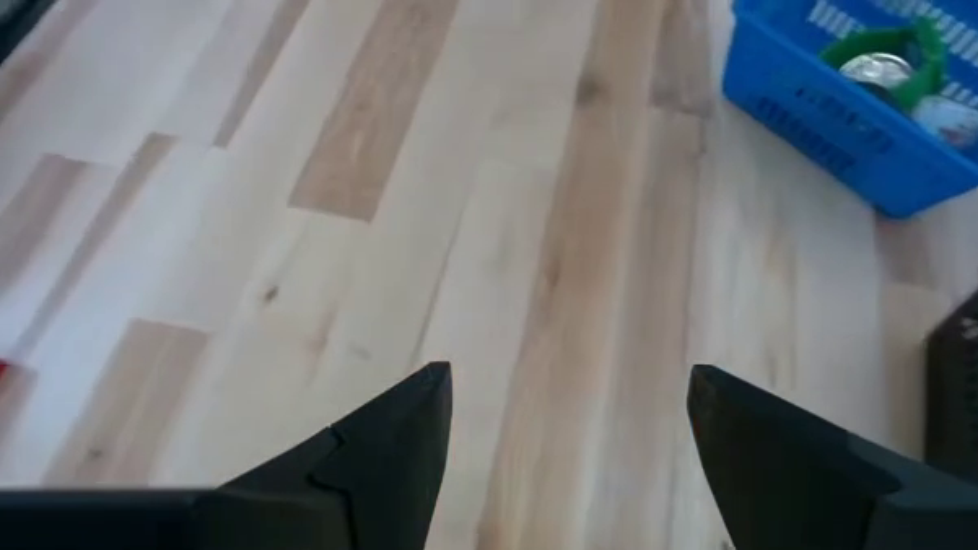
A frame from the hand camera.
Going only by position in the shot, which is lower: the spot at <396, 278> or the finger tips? The finger tips
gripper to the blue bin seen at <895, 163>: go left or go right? Right
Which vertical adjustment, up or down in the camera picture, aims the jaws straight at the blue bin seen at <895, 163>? Up
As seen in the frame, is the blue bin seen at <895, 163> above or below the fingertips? Above
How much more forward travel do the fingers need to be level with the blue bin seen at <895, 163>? Roughly 173 millimeters
